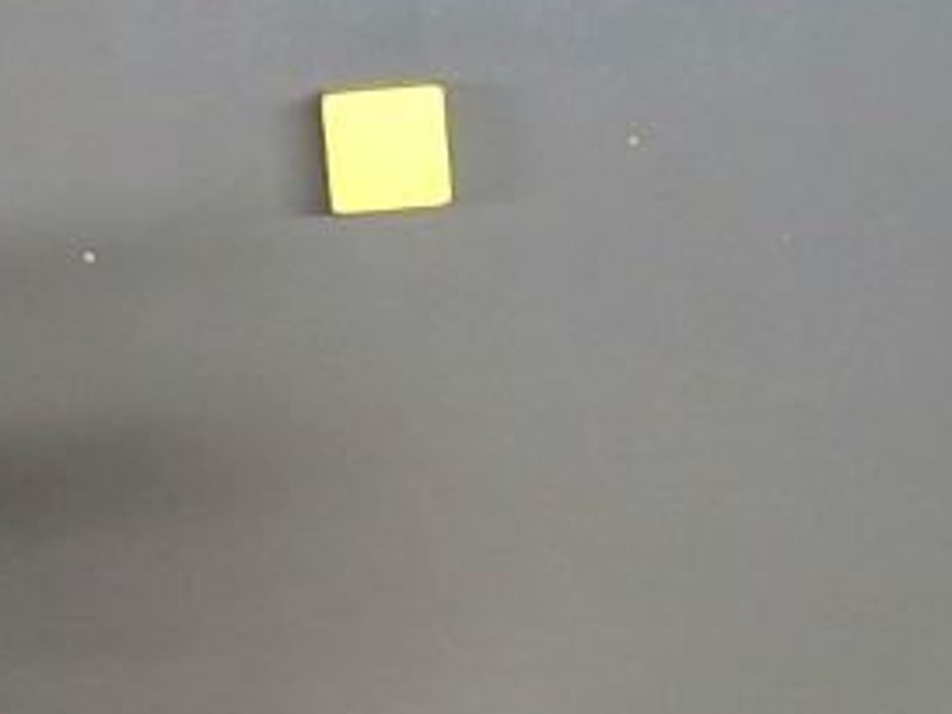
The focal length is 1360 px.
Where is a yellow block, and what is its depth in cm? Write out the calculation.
Location: (386, 152)
Edges: (328, 153), (447, 144)
Apparent size = sqrt((447 - 328)^2 + (153 - 144)^2) = 119 px
Physical size ≈ 4.9 cm
Depth = focal length * physical size / apparent size = 1360 * 4.9 / 119 = 56.0 cm
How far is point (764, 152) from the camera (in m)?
0.593
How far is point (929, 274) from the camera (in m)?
0.602
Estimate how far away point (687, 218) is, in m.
0.599
